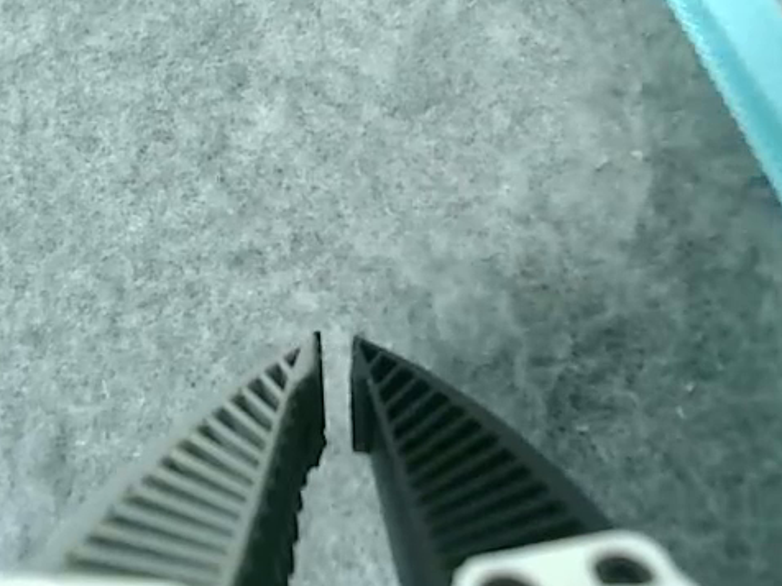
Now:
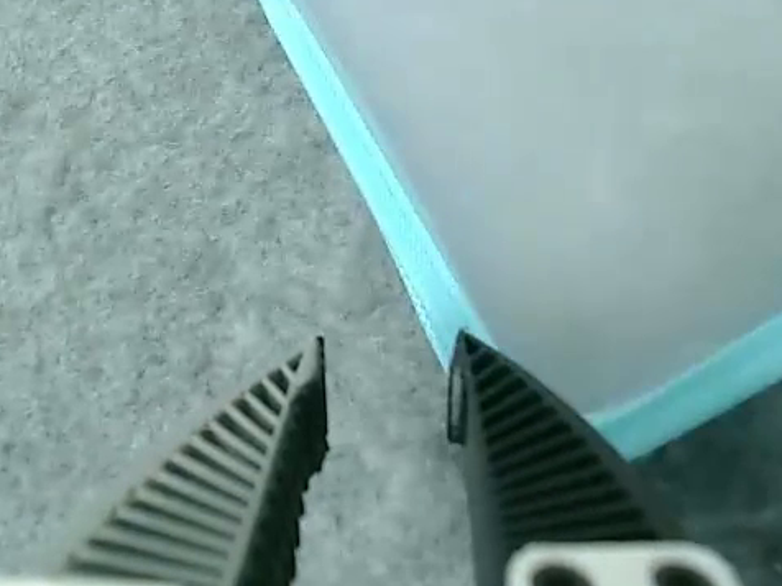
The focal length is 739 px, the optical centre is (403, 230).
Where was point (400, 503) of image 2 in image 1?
[436, 327]
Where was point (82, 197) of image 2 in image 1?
out of view
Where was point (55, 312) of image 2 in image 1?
[42, 66]
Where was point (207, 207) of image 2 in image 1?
out of view
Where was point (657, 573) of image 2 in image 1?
on the gripper
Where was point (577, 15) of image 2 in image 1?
out of view
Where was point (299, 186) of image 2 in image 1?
out of view
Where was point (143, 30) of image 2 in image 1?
out of view
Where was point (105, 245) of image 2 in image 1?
out of view
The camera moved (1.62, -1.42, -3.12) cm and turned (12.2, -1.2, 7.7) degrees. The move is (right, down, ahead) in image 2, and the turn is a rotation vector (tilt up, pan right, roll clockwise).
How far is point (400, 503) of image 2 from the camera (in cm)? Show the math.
Match in image 1: (436, 327)
Lens distortion: small
Without the rotation = (436, 327) rotated by (-12.2, 1.2, -7.7) degrees = (478, 487)
Shift in x = 478 - 400 = 78 px
Pixels from centre = 478 - 403 = 75 px
Depth = (focal length * move right - pixels from centre * move ahead) / shift = (739 * 1.62 - 75 * (-3.12)) / 78 = (1197.18 - (-234)) / 78 = 1431.18 / 78 = 18.3 cm
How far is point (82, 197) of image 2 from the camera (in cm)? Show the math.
Match in image 1: out of view, so can't triangulate
Depth by eye: about 26.6 cm
